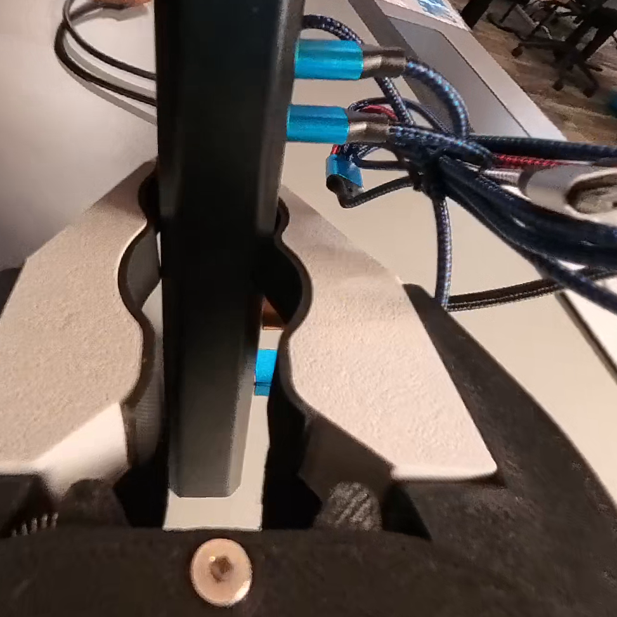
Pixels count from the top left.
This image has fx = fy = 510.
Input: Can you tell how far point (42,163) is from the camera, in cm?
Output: about 22.0 cm
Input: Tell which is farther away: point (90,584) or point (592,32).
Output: point (592,32)
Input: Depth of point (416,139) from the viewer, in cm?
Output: about 10.8 cm
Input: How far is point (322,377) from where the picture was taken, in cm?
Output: about 8.1 cm
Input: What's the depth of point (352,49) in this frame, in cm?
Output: about 9.1 cm
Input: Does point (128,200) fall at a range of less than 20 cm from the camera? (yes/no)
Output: yes
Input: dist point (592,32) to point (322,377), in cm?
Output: about 558.0 cm
